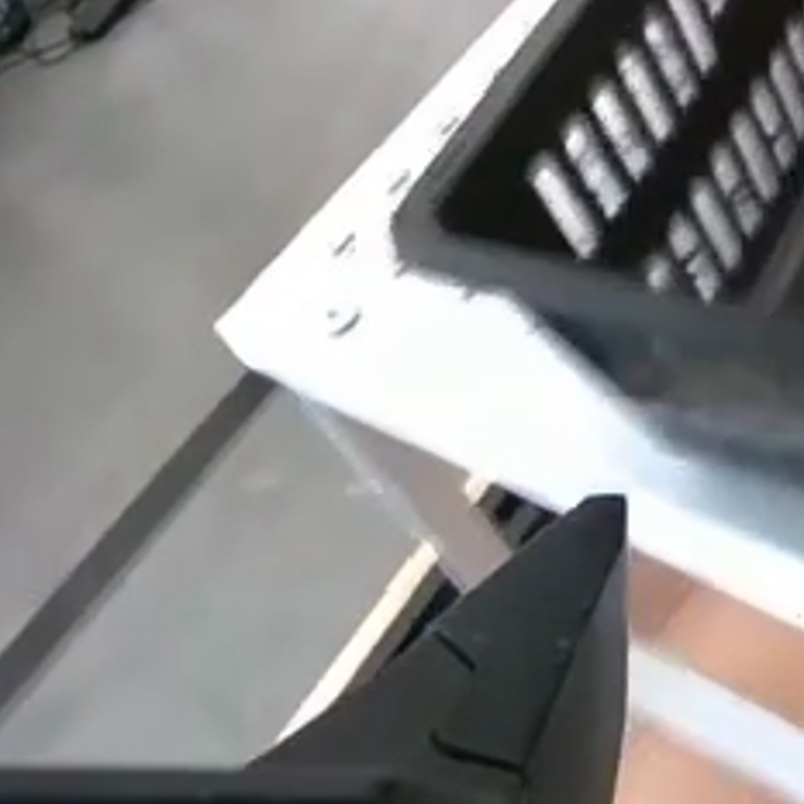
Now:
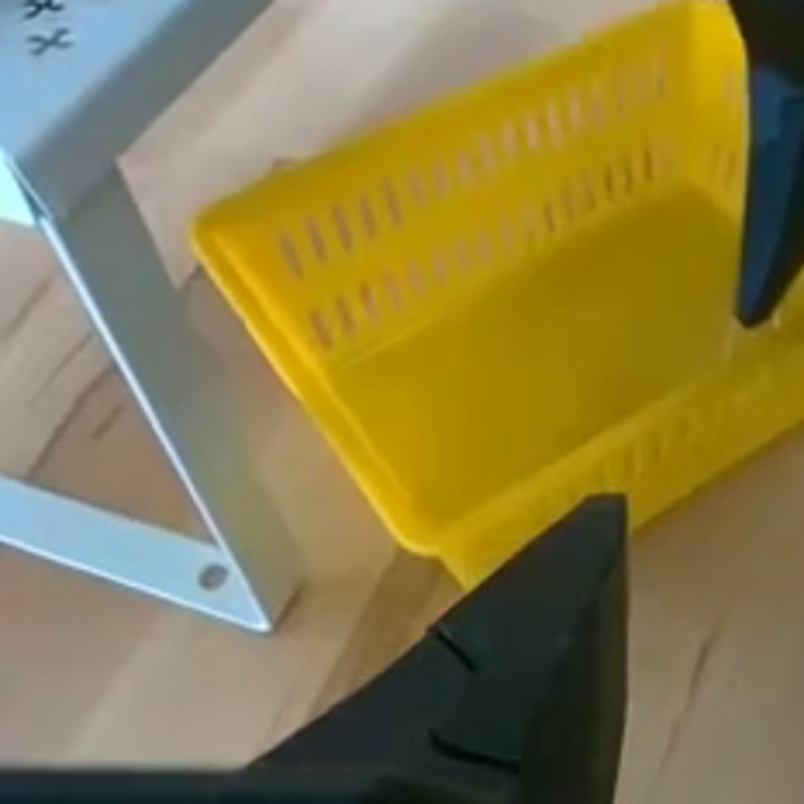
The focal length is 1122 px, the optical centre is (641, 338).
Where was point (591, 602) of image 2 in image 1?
on the gripper
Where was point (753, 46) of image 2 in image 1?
moved
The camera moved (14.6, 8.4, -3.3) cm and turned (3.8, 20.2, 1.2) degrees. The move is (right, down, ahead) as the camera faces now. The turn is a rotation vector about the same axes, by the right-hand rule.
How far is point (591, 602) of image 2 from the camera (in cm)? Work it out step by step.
Same point in image 1: it moves with the camera, so can't triangulate
Depth by eye ≈ 8.0 cm
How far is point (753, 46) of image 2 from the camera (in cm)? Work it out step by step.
Same point in image 1: it moved, so can't triangulate
Depth by eye ≈ 20.0 cm
